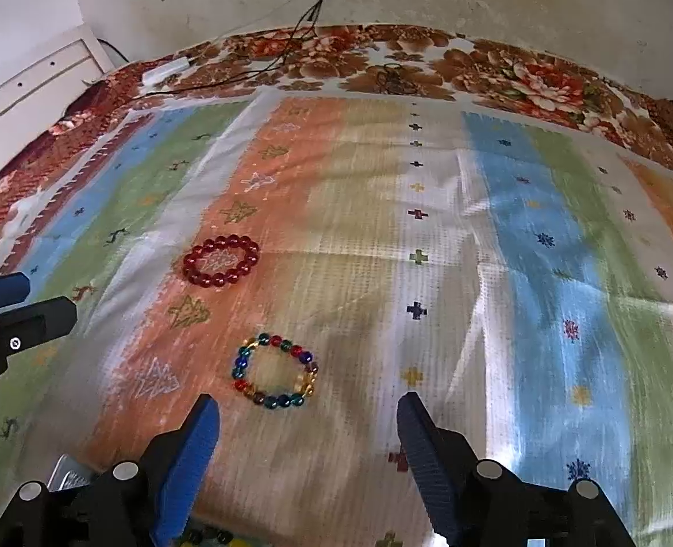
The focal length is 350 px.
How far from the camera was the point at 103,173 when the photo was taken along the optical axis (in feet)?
1.589

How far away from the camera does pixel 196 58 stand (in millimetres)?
820

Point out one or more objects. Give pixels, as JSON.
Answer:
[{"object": "multicoloured bead bracelet", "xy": [275, 370]}]

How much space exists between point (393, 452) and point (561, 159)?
507mm

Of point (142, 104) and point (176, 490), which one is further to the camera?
point (142, 104)

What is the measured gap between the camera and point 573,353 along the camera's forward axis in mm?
233

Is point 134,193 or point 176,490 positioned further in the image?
point 134,193

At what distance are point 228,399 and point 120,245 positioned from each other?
24.0 cm

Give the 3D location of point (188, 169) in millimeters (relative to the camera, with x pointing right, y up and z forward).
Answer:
(-203, 152, 452)

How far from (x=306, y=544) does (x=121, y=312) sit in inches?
9.95

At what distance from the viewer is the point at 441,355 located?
24.2 cm

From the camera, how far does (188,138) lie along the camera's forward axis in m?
0.521

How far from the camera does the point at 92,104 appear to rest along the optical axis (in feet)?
2.460

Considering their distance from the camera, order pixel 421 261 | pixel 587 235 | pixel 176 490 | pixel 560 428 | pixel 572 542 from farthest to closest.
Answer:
pixel 587 235
pixel 421 261
pixel 560 428
pixel 176 490
pixel 572 542

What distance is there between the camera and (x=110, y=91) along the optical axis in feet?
2.537

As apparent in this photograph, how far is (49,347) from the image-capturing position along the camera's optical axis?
0.255m

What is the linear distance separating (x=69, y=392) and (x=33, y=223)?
1.252 ft

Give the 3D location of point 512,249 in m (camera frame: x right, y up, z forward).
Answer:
(0.170, 0.027, 0.311)
